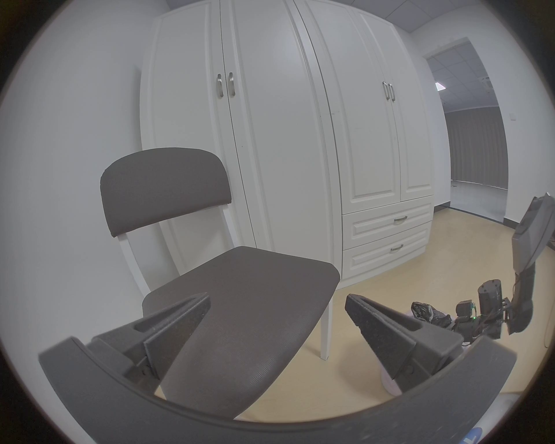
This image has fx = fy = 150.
camera to the surface at (357,130) distance pls
Reply in plain English. -> Somewhere near 55.0cm.
how far past the surface at (184,276) is the surface at (213,193), depth-wise
Reply in plain English. -> Just about 9.2cm.
The surface at (144,182): less than 20cm from camera? -> no
Do you think the surface at (366,199) or the surface at (239,135) is closer to the camera? Reply in plain English. -> The surface at (239,135) is nearer the lens.
How much distance lies between the surface at (366,199) and the surface at (144,182), point to point? Reply in plain English. -> I'd say 83.9cm.
does the camera sit more than 45cm from the surface at (346,231) -> yes
